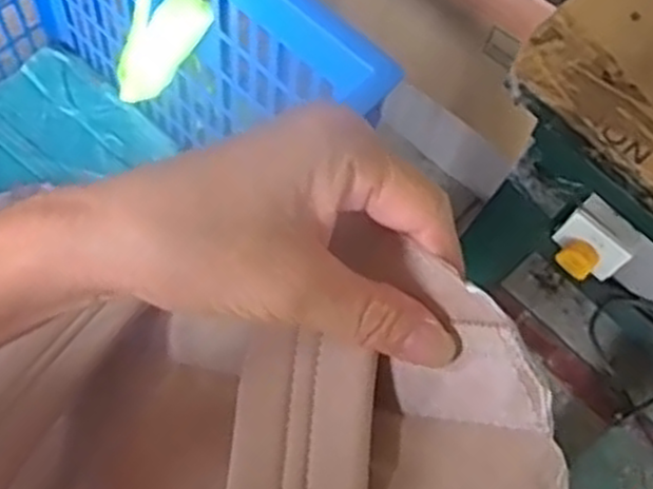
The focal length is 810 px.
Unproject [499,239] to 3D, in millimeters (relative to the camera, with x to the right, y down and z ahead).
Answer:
(238, -6, 1129)

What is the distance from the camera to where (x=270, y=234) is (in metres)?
0.223

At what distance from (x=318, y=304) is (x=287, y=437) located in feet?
0.183

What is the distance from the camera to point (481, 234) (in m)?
1.141

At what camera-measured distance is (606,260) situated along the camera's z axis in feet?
3.336

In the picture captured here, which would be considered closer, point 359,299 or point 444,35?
point 359,299

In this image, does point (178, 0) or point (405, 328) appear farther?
point (178, 0)

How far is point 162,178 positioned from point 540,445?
132mm

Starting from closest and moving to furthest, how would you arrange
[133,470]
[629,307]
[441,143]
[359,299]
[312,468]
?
[359,299]
[312,468]
[133,470]
[629,307]
[441,143]

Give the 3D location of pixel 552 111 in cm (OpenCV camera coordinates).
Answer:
(11.0, -6.5, 40.3)

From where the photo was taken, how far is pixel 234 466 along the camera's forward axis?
10.27 inches

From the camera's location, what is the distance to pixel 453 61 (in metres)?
0.954

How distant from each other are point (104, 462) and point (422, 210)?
6.93 inches

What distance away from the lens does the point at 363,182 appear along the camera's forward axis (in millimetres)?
229

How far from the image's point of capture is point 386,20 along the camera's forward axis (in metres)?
0.978

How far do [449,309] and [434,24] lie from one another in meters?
0.750

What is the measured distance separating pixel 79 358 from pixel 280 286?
0.134m

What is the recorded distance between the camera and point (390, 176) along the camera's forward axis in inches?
9.10

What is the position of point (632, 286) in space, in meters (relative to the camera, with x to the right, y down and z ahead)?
(0.407, 0.056, 1.100)

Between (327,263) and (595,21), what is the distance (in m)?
0.268

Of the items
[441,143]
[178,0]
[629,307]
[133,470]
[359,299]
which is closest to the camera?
[359,299]

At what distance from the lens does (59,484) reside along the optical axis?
0.338m
